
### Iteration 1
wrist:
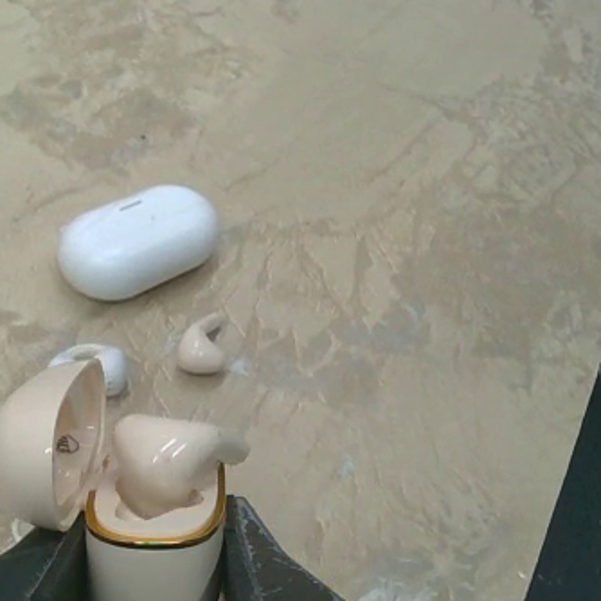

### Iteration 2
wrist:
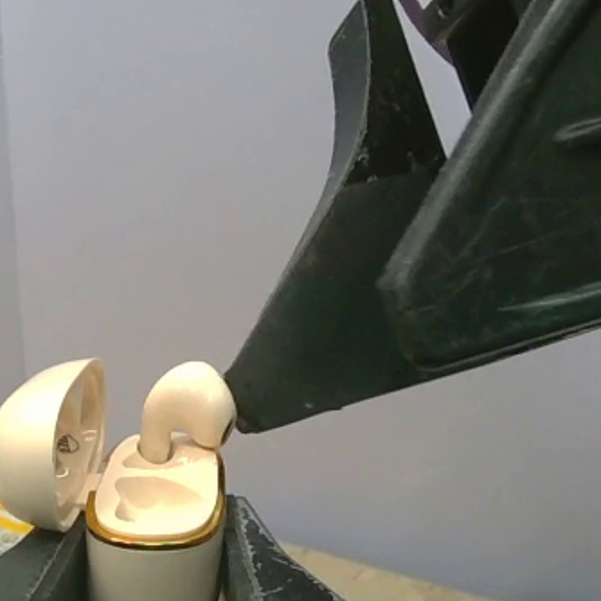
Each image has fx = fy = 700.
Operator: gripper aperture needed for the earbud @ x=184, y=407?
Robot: 1.9 cm.
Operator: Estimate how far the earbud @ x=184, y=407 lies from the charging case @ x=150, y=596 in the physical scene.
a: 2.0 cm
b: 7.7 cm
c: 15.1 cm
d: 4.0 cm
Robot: d
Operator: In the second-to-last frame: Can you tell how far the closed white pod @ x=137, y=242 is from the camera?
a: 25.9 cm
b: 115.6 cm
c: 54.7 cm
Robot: a
